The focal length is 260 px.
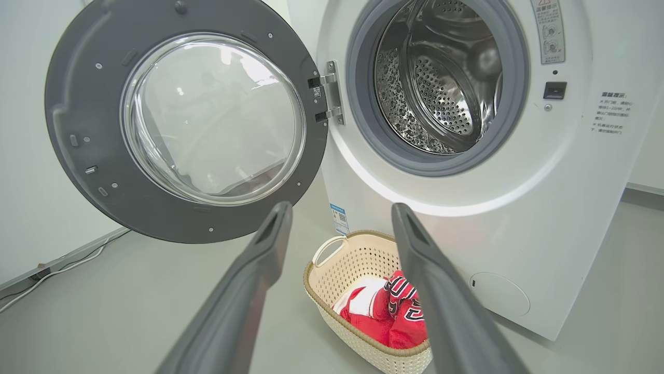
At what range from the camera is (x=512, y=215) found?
0.40 metres

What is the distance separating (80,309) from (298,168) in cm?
93.5

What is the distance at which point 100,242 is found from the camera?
1128mm

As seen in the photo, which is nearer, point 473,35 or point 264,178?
point 473,35

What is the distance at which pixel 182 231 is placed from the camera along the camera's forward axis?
1.542 feet

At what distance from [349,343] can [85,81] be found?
0.61 m

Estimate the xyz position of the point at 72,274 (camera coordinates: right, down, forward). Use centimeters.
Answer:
(-110.9, 29.9, 107.4)

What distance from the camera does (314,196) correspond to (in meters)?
1.17

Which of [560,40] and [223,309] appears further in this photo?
[560,40]

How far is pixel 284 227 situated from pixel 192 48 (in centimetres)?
43.5

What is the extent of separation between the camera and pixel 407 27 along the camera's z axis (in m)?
0.45

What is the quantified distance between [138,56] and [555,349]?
35.33 inches

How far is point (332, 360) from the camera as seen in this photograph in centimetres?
54.5

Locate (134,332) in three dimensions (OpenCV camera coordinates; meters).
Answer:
(-0.548, 0.359, 0.705)

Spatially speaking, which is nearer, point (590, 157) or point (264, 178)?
point (590, 157)

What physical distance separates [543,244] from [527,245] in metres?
0.02

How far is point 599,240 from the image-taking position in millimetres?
330

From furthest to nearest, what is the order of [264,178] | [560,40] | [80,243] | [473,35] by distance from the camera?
[80,243] > [264,178] > [473,35] > [560,40]

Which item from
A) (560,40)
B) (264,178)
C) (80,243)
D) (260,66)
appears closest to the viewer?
(560,40)

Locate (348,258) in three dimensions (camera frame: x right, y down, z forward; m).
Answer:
(0.054, 0.140, 0.670)

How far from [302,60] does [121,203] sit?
41.7 centimetres

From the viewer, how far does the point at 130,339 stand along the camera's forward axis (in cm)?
68.1

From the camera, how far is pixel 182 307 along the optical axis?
2.484ft
